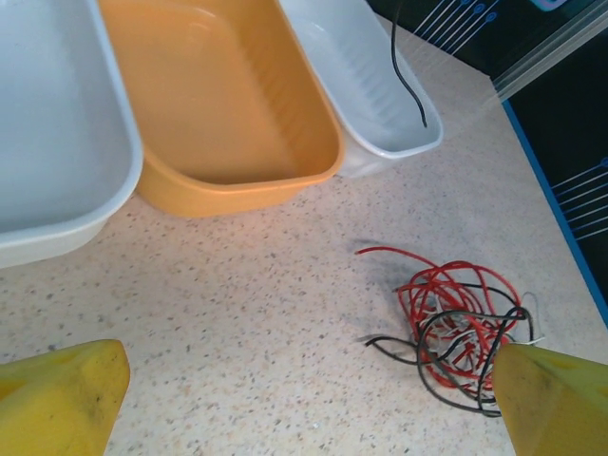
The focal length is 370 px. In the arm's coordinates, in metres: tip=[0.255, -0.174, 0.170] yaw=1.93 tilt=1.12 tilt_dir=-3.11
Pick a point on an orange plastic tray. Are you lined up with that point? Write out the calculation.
Orange plastic tray: at (239, 127)
Where the gripper would land if it went straight down: (155, 408)
Offset right in the picture: about 0.022 m
Offset up in the picture: about 0.228 m
Picture right, in the arm's axes = (cos(yaw), sin(yaw)) = (cos(1.93), sin(1.93)) = (-0.352, 0.936)
Picture up, in the arm's axes = (-sin(yaw), cos(yaw)) = (-0.936, -0.352)
Move = offset right * picture right + offset up * picture up = 0.022 * (-0.352, 0.936) + 0.228 * (-0.936, -0.352) = (-0.221, -0.060) m
Goal = tip + move = (0.255, -0.174) + (-0.221, -0.060) = (0.034, -0.234) m
Distance to move = sqrt((-0.221)^2 + (-0.060)^2) = 0.229 m
Lined up (within 0.02 m)? 0.229 >= 0.02, so no
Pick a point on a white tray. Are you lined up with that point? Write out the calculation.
White tray: at (70, 147)
Where the gripper would land if it went straight down: (155, 408)
Offset right in the picture: about -0.088 m
Offset up in the picture: about 0.149 m
Picture right, in the arm's axes = (cos(yaw), sin(yaw)) = (cos(1.93), sin(1.93)) = (-0.352, 0.936)
Picture up, in the arm's axes = (-sin(yaw), cos(yaw)) = (-0.936, -0.352)
Move = offset right * picture right + offset up * picture up = -0.088 * (-0.352, 0.936) + 0.149 * (-0.936, -0.352) = (-0.108, -0.135) m
Goal = tip + move = (0.255, -0.174) + (-0.108, -0.135) = (0.147, -0.309) m
Distance to move = sqrt((-0.108)^2 + (-0.135)^2) = 0.173 m
Lined up (within 0.02 m)? 0.173 >= 0.02, so no
